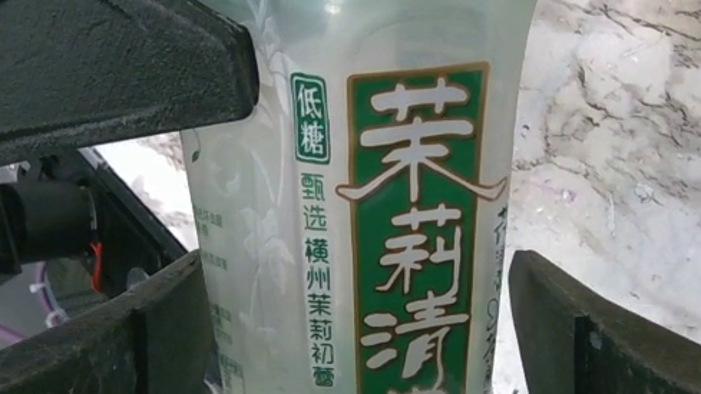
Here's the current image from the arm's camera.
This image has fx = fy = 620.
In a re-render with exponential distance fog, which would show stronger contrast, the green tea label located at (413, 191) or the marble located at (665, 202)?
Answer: The green tea label.
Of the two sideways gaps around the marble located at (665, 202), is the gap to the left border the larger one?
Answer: Yes.
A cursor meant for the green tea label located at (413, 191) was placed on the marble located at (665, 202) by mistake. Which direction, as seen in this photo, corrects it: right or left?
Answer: Left.
